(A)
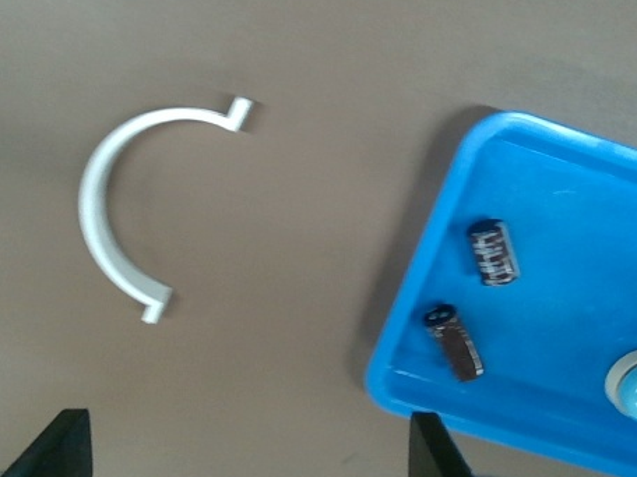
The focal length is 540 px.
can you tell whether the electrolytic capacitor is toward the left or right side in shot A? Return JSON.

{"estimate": "right"}

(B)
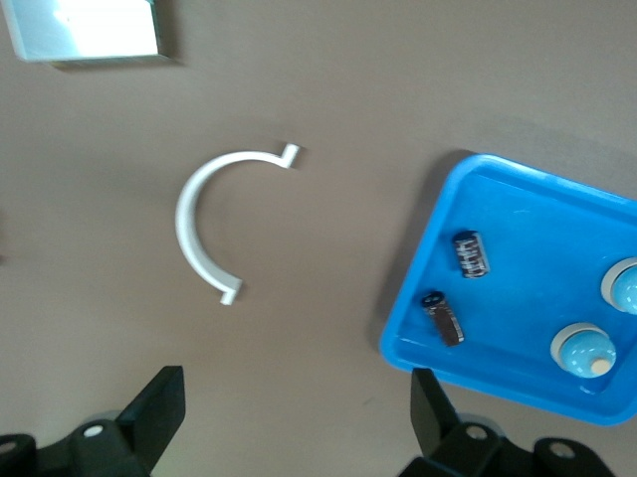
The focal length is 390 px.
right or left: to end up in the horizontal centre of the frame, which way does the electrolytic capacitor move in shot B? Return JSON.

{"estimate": "left"}

